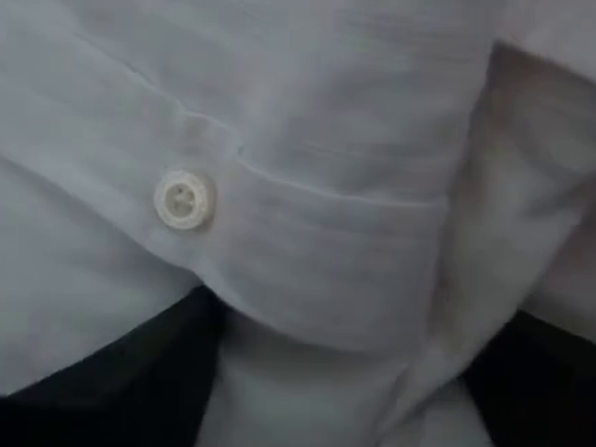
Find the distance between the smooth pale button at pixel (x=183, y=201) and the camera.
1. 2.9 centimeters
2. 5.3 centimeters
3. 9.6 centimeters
3. 9.6 centimeters
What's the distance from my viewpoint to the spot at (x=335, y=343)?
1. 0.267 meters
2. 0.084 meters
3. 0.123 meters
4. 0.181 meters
2. 0.084 meters
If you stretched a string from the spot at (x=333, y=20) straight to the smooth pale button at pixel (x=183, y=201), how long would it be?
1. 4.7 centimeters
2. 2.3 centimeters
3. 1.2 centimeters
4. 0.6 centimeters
1. 4.7 centimeters
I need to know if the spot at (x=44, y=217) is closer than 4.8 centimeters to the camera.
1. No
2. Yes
1. No
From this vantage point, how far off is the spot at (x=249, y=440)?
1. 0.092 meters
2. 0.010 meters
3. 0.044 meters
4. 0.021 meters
1. 0.092 meters
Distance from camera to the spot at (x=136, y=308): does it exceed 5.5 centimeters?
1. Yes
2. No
1. Yes
